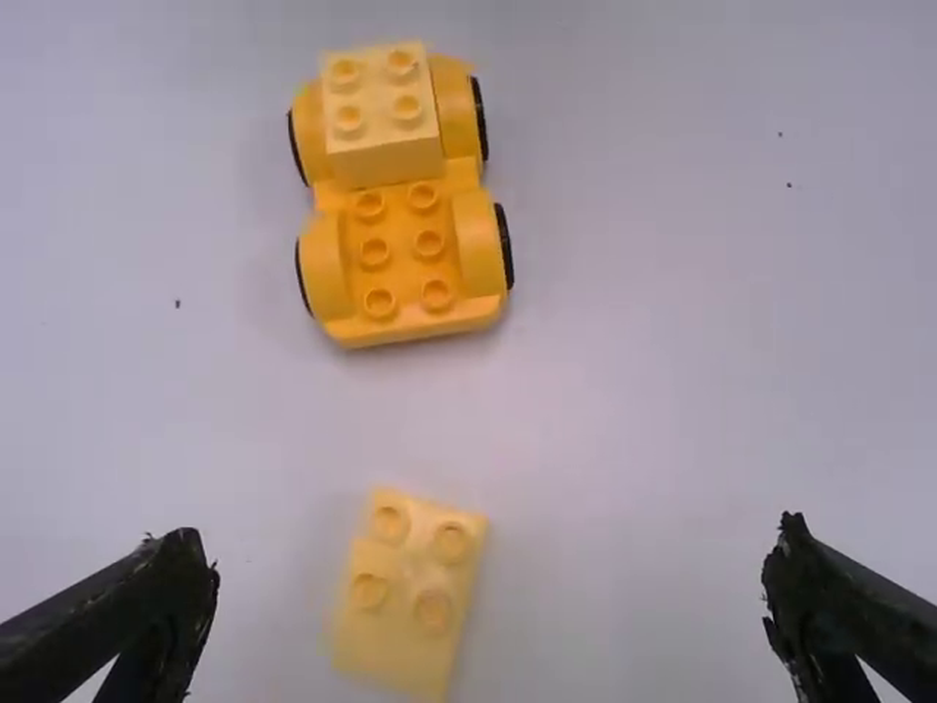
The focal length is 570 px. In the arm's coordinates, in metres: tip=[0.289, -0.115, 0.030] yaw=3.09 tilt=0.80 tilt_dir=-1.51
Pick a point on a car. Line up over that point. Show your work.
Car: at (478, 239)
Spot straight below the gripper: (511, 561)
Offset right in the image ≈ -0.005 m
Offset up in the image ≈ 0.082 m
Image right, in the arm's axes = (cos(yaw), sin(yaw)) = (cos(3.09), sin(3.09)) = (-0.999, 0.052)
Image up, in the arm's axes = (-sin(yaw), cos(yaw)) = (-0.052, -0.999)
Move = offset right × image right + offset up × image up = -0.005 × (-0.999, 0.052) + 0.082 × (-0.052, -0.999) = (0.001, -0.082) m
Target = tip + move = (0.289, -0.115) + (0.001, -0.082) = (0.290, -0.197) m
Distance to move = √(0.001² + (-0.082)²) = 0.082 m
Lined up already (within 0.02 m)? 0.082 ≥ 0.02, so no
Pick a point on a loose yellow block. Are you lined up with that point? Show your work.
Loose yellow block: at (403, 599)
Spot straight below the gripper: (511, 561)
Offset right in the image ≈ -0.025 m
Offset up in the image ≈ -0.009 m
Image right, in the arm's axes = (cos(yaw), sin(yaw)) = (cos(3.09), sin(3.09)) = (-0.999, 0.052)
Image up, in the arm's axes = (-sin(yaw), cos(yaw)) = (-0.052, -0.999)
Move = offset right × image right + offset up × image up = -0.025 × (-0.999, 0.052) + (-0.009) × (-0.052, -0.999) = (0.025, 0.008) m
Target = tip + move = (0.289, -0.115) + (0.025, 0.008) = (0.314, -0.107) m
Distance to move = √(0.025² + 0.008²) = 0.026 m
Lined up (within 0.02 m)? 0.026 ≥ 0.02, so no
